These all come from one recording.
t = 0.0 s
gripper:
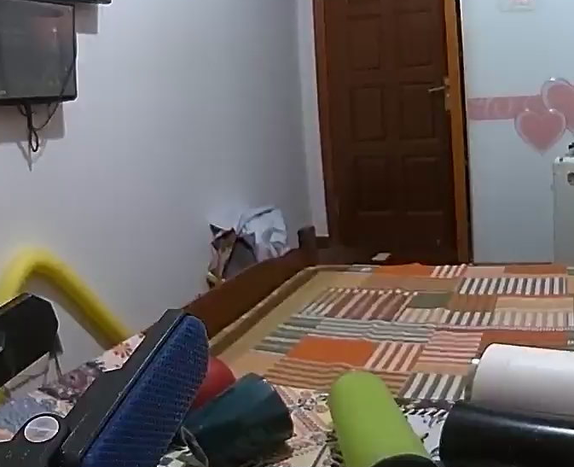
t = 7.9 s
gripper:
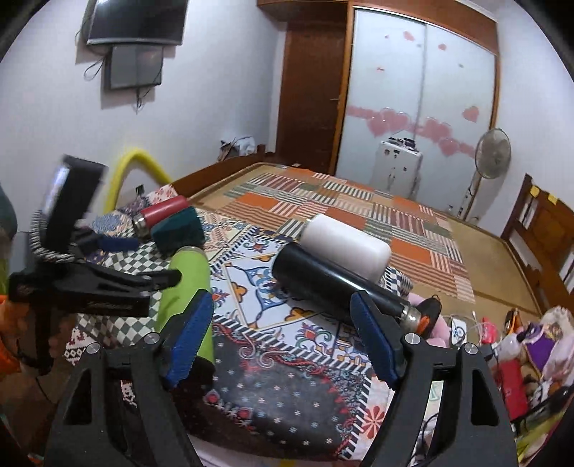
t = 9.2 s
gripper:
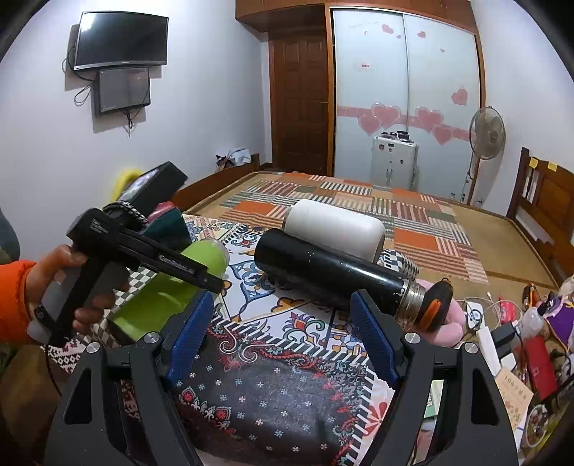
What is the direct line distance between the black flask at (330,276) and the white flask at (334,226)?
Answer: 8 centimeters.
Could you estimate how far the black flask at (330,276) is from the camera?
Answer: 23 centimeters.
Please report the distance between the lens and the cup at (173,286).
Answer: 19 centimeters.
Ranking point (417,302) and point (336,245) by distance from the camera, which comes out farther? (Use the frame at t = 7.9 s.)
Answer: Point (417,302).
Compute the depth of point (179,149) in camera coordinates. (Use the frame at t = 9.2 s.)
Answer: 151 centimeters.
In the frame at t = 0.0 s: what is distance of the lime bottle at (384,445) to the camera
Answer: 35 centimeters.
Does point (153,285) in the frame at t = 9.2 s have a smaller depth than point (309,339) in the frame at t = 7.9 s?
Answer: Yes.
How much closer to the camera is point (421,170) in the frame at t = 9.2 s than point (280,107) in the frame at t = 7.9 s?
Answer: 84 centimeters.
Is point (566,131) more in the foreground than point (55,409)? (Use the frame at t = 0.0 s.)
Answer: No.
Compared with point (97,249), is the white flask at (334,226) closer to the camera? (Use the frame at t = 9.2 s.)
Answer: No.
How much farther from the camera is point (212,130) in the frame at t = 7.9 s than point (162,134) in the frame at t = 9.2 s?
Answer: 44 centimeters.
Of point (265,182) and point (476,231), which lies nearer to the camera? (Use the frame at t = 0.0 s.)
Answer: Point (476,231).
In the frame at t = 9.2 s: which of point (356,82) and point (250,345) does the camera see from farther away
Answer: Point (356,82).
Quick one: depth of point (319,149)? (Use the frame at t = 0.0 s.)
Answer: 313 centimeters.
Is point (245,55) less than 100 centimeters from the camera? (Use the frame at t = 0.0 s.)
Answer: No.
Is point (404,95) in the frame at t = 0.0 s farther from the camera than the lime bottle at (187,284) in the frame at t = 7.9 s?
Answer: Yes.
